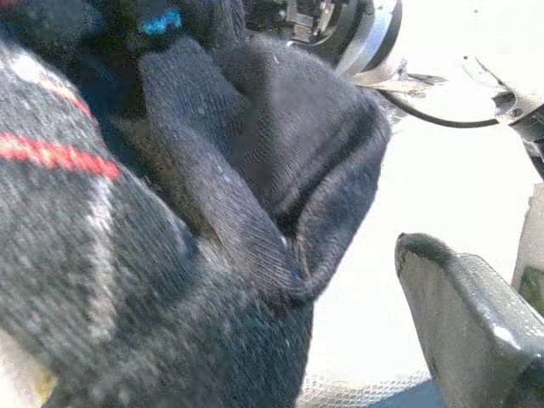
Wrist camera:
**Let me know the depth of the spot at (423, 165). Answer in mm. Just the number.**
298

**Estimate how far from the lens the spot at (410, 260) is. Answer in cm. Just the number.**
8.9

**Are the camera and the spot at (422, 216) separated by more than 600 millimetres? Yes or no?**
no

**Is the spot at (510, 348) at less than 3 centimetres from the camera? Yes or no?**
no

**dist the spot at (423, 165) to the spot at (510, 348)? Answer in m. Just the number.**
0.267

